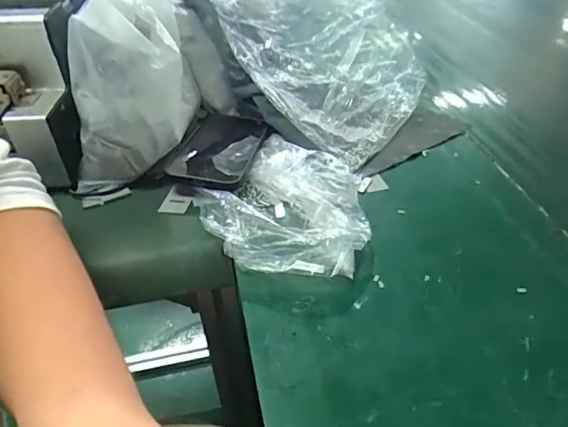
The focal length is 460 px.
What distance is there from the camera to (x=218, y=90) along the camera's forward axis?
57.0 centimetres

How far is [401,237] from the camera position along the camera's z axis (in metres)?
0.402

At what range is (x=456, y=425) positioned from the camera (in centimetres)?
27.7

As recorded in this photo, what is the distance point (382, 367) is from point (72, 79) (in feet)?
1.221

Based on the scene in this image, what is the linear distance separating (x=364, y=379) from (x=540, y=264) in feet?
0.596

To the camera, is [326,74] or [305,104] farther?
[326,74]

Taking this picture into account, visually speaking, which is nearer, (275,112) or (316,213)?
(316,213)

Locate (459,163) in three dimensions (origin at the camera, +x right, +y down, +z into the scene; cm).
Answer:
(18.8, -5.4, 49.6)

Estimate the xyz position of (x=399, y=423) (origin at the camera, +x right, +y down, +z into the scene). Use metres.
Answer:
(0.069, 0.126, 0.278)

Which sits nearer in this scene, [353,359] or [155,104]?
[353,359]

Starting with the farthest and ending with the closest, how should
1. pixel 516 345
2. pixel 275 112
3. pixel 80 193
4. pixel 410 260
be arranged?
pixel 275 112
pixel 80 193
pixel 410 260
pixel 516 345

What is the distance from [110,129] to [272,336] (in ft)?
0.779

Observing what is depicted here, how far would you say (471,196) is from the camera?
1.454 ft

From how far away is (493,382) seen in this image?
0.300 meters

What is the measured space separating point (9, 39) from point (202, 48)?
21.2cm

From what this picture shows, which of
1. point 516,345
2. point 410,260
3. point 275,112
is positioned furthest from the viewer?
point 275,112

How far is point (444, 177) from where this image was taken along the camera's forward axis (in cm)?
46.8

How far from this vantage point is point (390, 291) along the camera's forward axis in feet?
1.185

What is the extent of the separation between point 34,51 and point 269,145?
9.11 inches

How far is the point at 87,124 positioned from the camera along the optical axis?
430 mm

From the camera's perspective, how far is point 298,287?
361 millimetres

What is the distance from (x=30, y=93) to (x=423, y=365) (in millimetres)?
413

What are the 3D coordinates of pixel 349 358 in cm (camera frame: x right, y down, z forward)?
(4.4, 9.8, 31.4)
